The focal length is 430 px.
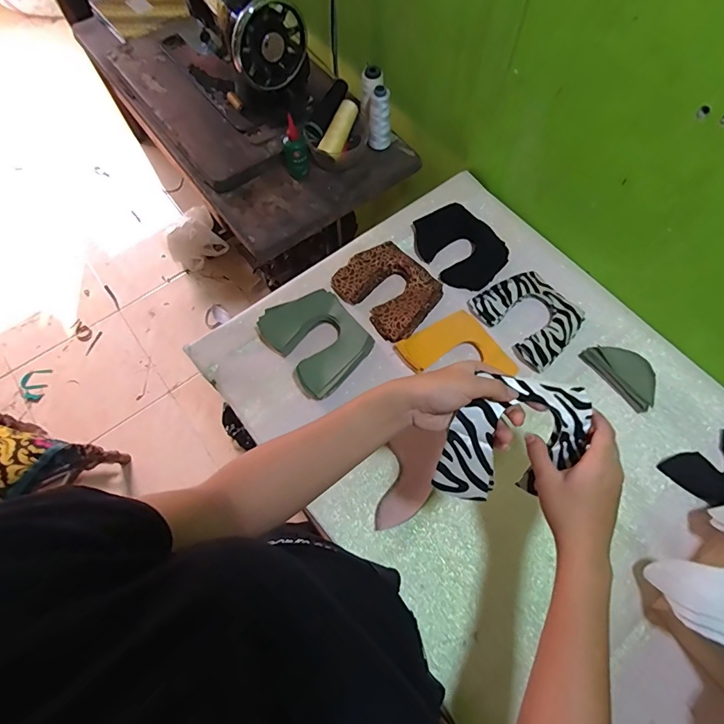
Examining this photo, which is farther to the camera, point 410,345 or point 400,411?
point 410,345

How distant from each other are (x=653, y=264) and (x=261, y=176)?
695 mm

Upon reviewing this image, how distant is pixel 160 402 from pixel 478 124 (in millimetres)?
1286

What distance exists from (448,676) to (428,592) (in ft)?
0.297

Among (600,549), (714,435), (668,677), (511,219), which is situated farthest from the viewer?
(511,219)

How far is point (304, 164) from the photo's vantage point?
817 mm

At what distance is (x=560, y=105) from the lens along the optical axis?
61.2 cm

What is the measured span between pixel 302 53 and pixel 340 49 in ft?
0.543

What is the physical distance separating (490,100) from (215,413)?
1.225 meters

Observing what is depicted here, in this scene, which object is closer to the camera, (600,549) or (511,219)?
(600,549)

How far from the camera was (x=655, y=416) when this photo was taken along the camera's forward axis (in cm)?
62.5

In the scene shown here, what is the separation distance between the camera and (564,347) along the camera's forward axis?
66.9 cm

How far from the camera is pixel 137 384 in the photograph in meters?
1.485

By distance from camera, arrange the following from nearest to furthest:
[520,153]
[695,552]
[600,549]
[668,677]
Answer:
[600,549] → [668,677] → [695,552] → [520,153]

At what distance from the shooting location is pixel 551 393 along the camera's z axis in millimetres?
402

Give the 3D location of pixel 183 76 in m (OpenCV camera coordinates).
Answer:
(-0.387, -0.618, 0.930)

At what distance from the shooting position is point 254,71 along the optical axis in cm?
75.1

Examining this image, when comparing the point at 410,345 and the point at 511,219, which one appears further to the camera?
the point at 511,219

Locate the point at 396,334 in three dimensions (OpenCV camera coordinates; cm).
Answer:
(5.4, -4.3, 67.3)

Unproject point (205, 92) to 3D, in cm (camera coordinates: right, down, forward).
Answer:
(-33.0, -56.9, 90.7)

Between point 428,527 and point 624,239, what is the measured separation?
52.2cm

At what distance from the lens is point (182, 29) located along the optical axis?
0.995 meters

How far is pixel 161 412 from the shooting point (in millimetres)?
1474
